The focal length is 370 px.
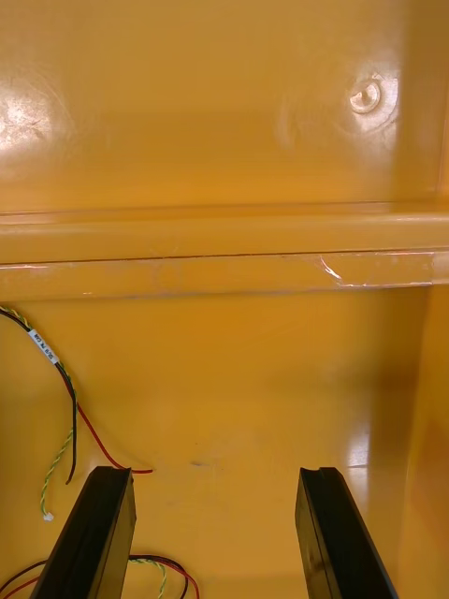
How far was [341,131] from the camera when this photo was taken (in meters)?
0.200

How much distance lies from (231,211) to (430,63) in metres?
0.134

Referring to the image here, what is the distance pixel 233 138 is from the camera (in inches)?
7.83

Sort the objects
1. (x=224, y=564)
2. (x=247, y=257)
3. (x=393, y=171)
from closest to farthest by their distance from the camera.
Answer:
(x=247, y=257)
(x=393, y=171)
(x=224, y=564)

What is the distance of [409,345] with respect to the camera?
23.3cm

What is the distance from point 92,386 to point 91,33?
0.636 ft

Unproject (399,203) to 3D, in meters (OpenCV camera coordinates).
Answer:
(0.103, -0.054, 0.205)

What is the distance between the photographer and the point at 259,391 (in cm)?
23.5

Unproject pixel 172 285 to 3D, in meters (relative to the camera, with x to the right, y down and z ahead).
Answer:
(-0.018, -0.005, 0.151)

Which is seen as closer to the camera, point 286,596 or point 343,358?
point 343,358

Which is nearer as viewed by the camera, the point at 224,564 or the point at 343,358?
the point at 343,358

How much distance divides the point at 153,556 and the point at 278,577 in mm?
94

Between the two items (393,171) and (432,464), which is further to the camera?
(432,464)

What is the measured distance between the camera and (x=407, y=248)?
15.1cm

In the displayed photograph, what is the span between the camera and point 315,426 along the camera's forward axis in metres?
0.243

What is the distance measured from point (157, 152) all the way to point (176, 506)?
229 mm

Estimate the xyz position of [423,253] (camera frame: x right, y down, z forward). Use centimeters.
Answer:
(8.6, -1.9, 15.2)

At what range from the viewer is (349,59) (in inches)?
7.55

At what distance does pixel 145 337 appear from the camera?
223 mm

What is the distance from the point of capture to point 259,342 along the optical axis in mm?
227

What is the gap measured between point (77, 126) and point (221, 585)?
323mm

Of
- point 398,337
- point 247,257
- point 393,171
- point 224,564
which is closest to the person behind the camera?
point 247,257

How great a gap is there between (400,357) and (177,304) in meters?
0.146
